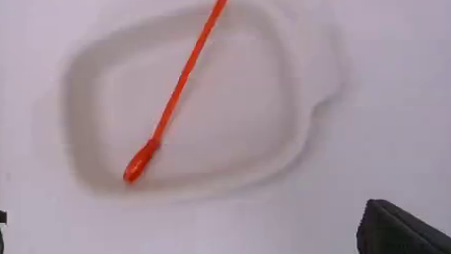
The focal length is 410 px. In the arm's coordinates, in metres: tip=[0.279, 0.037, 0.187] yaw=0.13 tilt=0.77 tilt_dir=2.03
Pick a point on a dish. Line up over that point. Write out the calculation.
Dish: at (309, 74)
Going straight down, the gripper lands at: (275, 200)
Error right in the image: about 0.032 m
Error up in the image: about 0.086 m
Image right, in the arm's axes = (cos(yaw), sin(yaw)) = (cos(0.13), sin(0.13)) = (0.992, 0.130)
Image up, in the arm's axes = (-sin(yaw), cos(yaw)) = (-0.130, 0.992)
Move = error right * image right + error up * image up = 0.032 * (0.992, 0.130) + 0.086 * (-0.130, 0.992) = (0.021, 0.089) m
Target = tip + move = (0.279, 0.037) + (0.021, 0.089) = (0.300, 0.126) m
Distance to move = sqrt(0.021^2 + 0.089^2) = 0.091 m
Already lined up (within 0.02 m)? 0.091 >= 0.02, so no
